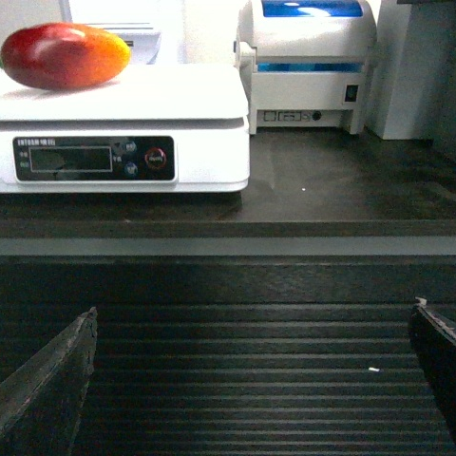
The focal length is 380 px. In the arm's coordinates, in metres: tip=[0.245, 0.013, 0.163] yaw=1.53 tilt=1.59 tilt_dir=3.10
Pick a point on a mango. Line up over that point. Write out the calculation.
Mango: pixel (65, 56)
Where the gripper would land: below the image
Gap right in the image ≈ -0.145 m
Gap up in the image ≈ 0.291 m
Image right, in the arm's axes = (cos(yaw), sin(yaw)) = (cos(1.53), sin(1.53)) = (0.041, 0.999)
Image up, in the arm's axes = (-sin(yaw), cos(yaw)) = (-0.999, 0.041)
Move = gap right * image right + gap up * image up = -0.145 * (0.041, 0.999) + 0.291 * (-0.999, 0.041) = (-0.297, -0.133) m
Goal = tip + move = (0.245, 0.013) + (-0.297, -0.133) = (-0.052, -0.120) m
Distance to move = sqrt((-0.297)^2 + (-0.133)^2) = 0.325 m
Lined up before moving (within 0.02 m)? 0.325 >= 0.02, so no
